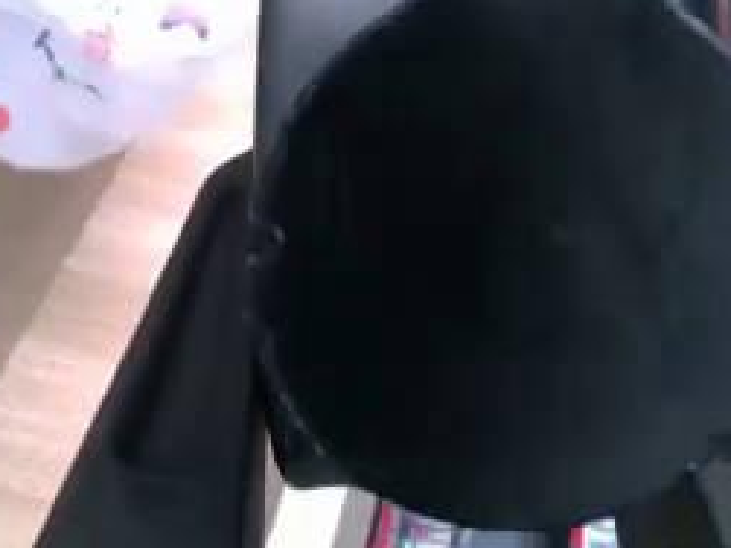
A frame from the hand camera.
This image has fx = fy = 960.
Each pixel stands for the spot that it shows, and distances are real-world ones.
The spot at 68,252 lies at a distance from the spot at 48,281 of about 3 centimetres.
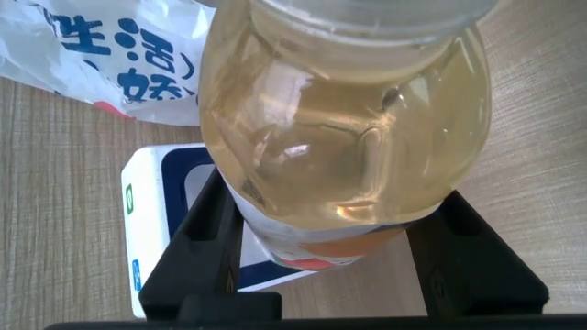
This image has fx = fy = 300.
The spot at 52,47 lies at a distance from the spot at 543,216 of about 43 centimetres.
